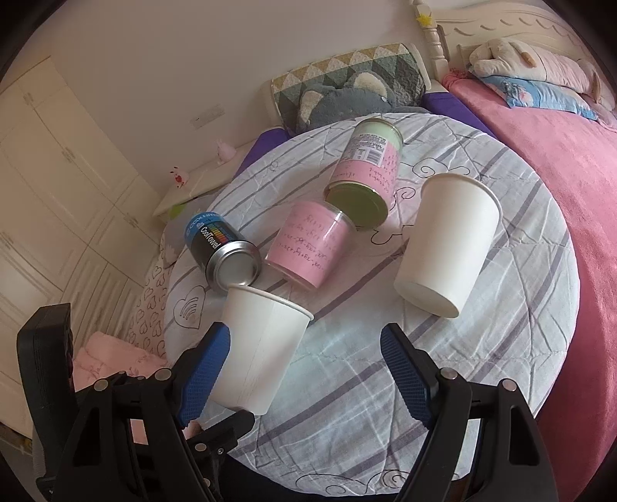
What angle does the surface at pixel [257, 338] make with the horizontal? 45 deg
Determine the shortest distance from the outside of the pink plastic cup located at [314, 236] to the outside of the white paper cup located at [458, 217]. 59 mm
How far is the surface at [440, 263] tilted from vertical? 80 deg
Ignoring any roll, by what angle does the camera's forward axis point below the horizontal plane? 44 deg
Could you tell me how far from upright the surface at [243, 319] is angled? 63 deg
